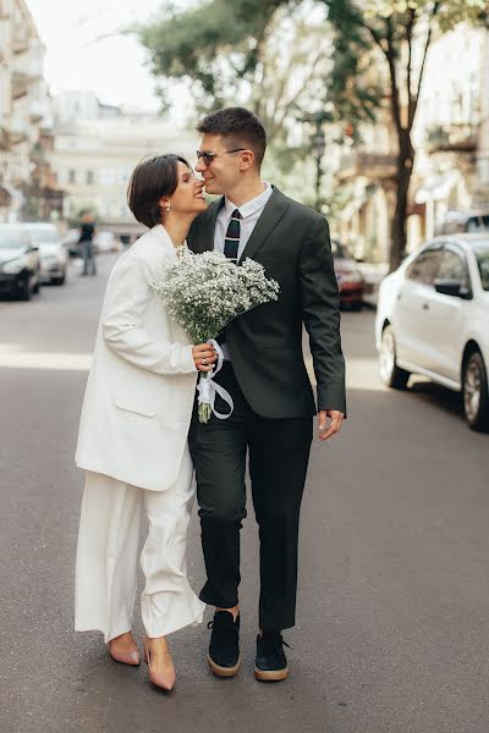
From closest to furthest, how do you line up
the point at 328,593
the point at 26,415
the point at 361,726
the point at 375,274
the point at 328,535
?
the point at 361,726 < the point at 328,593 < the point at 328,535 < the point at 26,415 < the point at 375,274

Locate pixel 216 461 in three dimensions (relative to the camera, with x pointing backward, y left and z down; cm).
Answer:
(-426, 9, 32)

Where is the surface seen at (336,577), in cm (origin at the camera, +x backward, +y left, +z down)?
(-576, -42, 96)

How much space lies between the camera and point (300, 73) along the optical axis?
135ft

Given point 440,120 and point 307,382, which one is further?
point 440,120

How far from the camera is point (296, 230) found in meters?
4.26

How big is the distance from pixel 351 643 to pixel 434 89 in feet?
143

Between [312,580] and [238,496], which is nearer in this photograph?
[238,496]

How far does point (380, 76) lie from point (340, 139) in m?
2.38

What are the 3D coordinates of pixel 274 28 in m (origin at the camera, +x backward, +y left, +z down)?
(-35.03, -0.83, -9.34)

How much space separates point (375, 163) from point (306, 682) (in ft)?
150

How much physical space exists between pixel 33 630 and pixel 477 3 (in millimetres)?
12128

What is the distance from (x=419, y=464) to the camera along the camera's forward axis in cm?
877

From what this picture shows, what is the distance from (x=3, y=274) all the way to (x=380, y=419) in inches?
646

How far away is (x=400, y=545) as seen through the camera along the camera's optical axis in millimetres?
6402

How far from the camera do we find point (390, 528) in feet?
22.3

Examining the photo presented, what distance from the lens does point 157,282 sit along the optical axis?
410 centimetres

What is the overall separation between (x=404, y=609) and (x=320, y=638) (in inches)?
21.3

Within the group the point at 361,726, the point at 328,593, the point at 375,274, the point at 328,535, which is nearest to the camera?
the point at 361,726

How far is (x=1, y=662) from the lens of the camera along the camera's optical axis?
4449mm

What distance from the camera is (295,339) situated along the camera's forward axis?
4391 mm

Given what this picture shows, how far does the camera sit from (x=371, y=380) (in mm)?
14031

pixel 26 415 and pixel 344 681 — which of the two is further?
pixel 26 415
